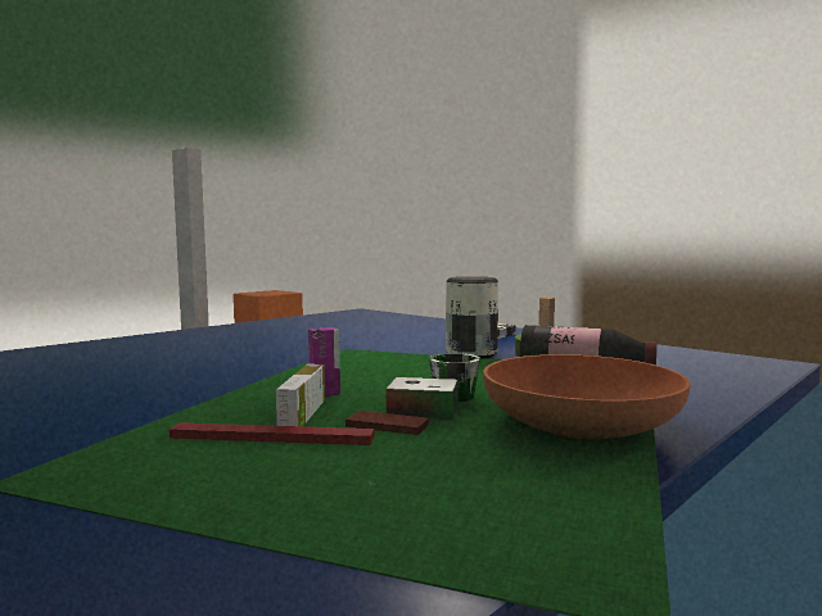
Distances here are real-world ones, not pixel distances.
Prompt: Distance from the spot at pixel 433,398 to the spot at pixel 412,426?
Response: around 4.8 cm

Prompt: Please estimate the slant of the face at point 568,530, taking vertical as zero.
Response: around 90 deg

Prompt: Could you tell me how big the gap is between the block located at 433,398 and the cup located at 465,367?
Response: around 1.0 cm

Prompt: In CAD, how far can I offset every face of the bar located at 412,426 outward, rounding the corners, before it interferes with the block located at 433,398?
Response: around 1.0 cm

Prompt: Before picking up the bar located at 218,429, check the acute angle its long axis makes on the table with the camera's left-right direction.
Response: around 6 deg

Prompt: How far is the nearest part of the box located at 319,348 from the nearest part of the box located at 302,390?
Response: around 0.9 cm

